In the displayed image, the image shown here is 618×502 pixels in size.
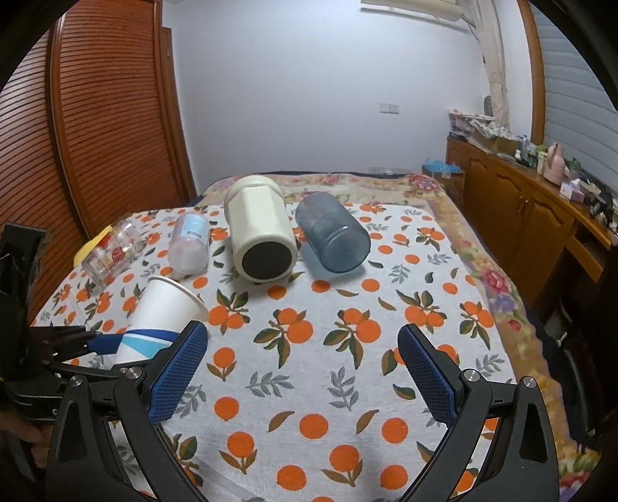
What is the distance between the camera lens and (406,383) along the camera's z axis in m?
0.16

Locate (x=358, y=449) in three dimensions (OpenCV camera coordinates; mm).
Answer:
(40, 138, 124)

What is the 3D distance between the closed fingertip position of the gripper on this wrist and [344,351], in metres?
0.09

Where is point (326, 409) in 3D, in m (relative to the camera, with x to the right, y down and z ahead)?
(0.019, 0.117, 0.154)

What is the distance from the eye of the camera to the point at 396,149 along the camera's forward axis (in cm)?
191.8

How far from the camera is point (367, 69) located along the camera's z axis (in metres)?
1.50

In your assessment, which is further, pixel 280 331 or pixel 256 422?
pixel 280 331

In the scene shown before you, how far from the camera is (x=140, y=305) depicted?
0.17 metres

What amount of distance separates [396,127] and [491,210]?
1119 millimetres

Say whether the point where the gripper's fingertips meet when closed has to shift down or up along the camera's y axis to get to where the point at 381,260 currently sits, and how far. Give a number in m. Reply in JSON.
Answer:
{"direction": "up", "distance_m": 0.031}

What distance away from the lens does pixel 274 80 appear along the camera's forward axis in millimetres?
1643

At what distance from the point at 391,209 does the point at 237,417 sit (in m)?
0.40

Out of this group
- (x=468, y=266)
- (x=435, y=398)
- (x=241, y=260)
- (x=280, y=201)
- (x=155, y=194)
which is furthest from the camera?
(x=155, y=194)

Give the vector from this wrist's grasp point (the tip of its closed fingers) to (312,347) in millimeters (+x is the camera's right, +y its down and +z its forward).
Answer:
(8, 45, 73)

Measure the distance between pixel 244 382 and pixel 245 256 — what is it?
0.405 ft

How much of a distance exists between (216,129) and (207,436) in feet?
7.83

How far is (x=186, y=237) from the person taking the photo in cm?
26.8

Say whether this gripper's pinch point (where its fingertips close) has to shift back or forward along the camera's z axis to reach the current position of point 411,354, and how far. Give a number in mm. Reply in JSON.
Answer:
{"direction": "back", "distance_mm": 36}

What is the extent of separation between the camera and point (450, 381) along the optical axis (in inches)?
2.44

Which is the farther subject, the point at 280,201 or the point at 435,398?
the point at 280,201

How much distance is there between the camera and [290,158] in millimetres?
2084

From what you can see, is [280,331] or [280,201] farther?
[280,201]

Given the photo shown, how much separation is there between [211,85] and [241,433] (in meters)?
2.43

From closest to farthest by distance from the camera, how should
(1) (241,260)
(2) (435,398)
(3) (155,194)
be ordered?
(2) (435,398) → (1) (241,260) → (3) (155,194)

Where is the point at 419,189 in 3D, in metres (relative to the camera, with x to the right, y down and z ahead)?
(0.634, -0.360, 1.141)

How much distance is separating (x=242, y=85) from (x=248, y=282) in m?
2.14

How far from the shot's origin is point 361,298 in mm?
245
